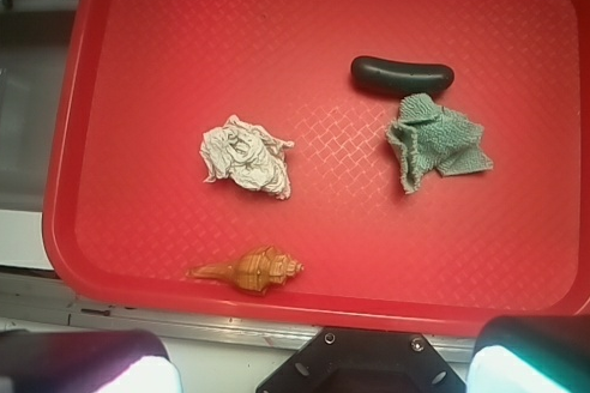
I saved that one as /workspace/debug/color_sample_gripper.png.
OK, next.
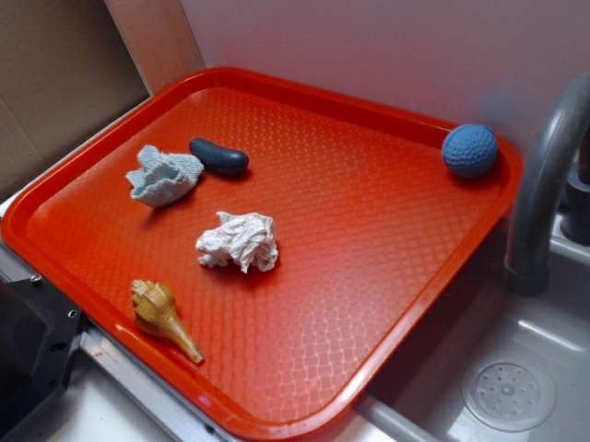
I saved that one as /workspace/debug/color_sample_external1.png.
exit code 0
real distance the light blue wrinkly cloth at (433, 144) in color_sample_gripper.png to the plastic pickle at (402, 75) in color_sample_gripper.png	6 cm.
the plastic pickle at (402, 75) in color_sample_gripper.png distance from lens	28 cm.
